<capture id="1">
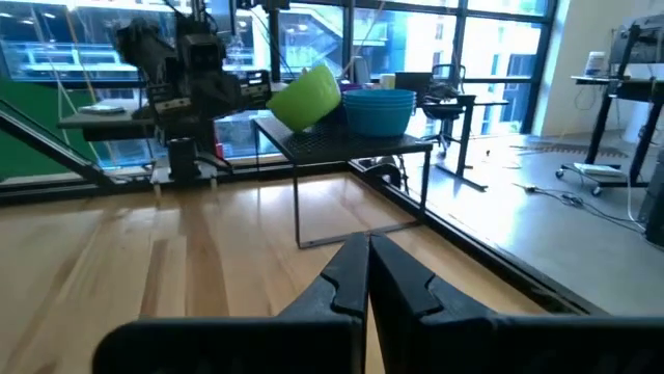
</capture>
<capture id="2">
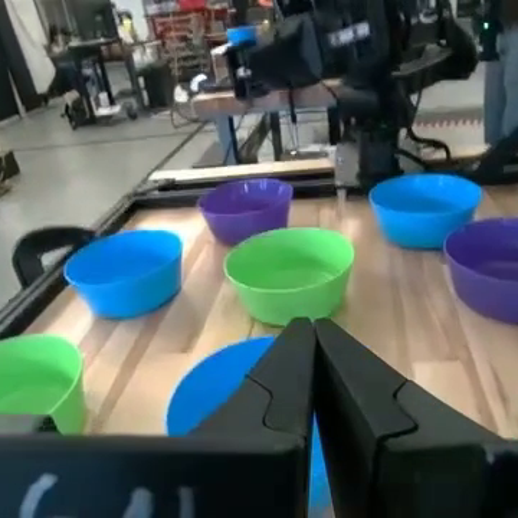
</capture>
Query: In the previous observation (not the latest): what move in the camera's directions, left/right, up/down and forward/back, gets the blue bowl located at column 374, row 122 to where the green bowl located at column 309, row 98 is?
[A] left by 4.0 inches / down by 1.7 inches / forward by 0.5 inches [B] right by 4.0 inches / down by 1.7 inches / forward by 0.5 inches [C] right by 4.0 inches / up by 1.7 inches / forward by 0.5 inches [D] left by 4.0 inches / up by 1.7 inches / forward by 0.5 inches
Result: [D] left by 4.0 inches / up by 1.7 inches / forward by 0.5 inches
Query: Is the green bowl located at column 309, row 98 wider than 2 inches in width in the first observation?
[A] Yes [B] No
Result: [A] Yes
